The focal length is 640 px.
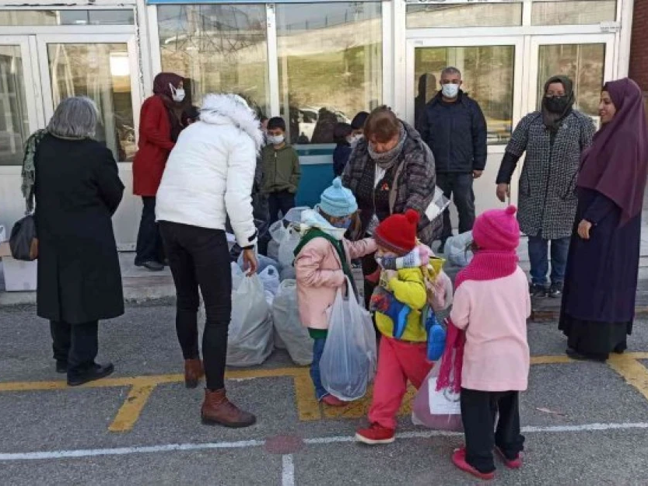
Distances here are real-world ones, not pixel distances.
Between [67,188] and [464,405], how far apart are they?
2.44 meters

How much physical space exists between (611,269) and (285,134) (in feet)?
12.7

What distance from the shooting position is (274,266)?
4.96m

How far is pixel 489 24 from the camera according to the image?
689cm

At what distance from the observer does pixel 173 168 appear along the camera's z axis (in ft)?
10.4

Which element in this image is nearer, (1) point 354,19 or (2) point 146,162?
(2) point 146,162

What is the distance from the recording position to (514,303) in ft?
8.97

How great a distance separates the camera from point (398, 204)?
12.7 feet

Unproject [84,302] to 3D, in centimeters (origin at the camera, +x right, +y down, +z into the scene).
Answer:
(-141, 35, 376)

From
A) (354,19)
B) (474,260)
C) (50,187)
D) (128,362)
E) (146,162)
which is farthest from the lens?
(354,19)

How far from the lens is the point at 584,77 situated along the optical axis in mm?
7129

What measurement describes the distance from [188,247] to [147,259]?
3064 mm

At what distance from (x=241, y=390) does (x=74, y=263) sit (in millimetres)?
1237

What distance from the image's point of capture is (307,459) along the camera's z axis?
3.08 metres

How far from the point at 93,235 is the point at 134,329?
140 centimetres

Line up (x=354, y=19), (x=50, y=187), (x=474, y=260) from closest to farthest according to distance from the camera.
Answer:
(x=474, y=260), (x=50, y=187), (x=354, y=19)

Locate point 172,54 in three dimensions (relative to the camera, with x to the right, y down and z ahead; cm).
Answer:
(-161, -201, 680)

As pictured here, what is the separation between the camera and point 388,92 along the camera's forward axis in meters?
7.04

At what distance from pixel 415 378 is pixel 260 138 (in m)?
1.44

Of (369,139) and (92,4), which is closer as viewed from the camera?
(369,139)

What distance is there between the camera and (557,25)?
6.92 m

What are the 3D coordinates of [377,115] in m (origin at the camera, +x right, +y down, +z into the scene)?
(0.31, -0.74, 3.69)

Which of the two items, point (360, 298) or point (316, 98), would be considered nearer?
point (360, 298)
